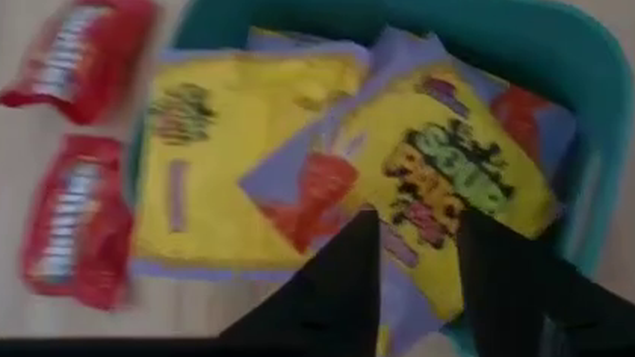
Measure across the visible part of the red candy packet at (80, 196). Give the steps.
Real size ≈ 8.0 cm
Edges: (72, 295), (86, 136)
Size in pixels = √((86 - 72)² + (295 - 136)²) = 160 px
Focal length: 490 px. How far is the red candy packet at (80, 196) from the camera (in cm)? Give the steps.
Depth = focal length × real size / size in pixels = 490 × 8.0 / 160 = 24.5 cm
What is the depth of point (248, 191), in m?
0.151
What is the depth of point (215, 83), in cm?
17.2
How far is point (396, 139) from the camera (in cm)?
15.0
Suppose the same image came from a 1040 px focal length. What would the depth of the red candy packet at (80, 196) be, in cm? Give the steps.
Depth = focal length × real size / size in pixels = 1040 × 8.0 / 160 = 52.0 cm
